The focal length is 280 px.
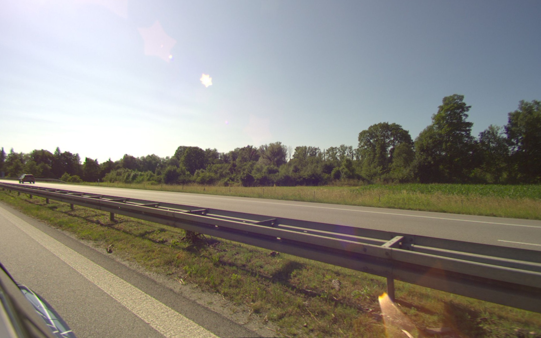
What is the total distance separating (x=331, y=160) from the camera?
201 feet

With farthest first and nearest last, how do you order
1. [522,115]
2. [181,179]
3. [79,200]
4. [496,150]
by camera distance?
[181,179], [496,150], [522,115], [79,200]

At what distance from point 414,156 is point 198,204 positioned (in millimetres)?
53161

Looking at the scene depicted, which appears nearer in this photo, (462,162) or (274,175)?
(462,162)

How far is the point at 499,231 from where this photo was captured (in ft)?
25.6

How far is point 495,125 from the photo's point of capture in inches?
2220

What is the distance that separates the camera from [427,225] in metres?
8.75

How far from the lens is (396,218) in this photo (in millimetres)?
10336

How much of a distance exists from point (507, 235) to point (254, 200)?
41.9ft

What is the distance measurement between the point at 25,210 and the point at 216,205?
7.80 metres

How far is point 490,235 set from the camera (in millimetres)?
7326

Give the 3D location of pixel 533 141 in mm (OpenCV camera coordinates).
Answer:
(40605, -3933, 42692)

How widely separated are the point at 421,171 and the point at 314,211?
48.1 m

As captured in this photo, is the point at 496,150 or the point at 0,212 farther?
the point at 496,150

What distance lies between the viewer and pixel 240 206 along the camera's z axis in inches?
555

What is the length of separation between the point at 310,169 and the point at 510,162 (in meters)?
33.4

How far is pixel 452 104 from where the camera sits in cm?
4992

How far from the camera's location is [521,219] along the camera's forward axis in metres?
10.6

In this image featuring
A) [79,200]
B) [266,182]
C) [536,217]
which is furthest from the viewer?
[266,182]

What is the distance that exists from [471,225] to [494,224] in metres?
1.05

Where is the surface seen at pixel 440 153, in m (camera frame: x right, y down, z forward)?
(30.72, -2.59, 49.62)

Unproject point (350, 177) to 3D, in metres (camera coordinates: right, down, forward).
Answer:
(16.70, 1.85, 55.73)

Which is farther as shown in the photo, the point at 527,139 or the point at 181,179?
the point at 181,179
